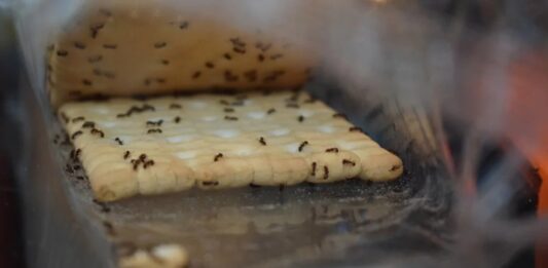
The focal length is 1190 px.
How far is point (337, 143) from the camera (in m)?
0.212
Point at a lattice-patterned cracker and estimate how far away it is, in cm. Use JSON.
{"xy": [217, 144], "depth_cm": 20.7}
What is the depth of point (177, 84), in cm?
23.6
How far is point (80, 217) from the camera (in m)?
0.187
